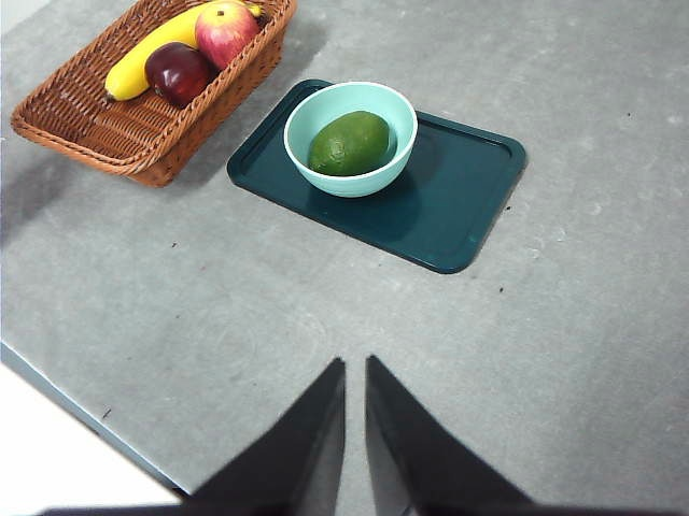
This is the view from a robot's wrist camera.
After flipping this image so top swaps with bottom, is the brown wicker basket at [82, 115] on the left or right?
Left.
To remove the banana from the shot by discarding one half, left or right, which half goes?
Left.
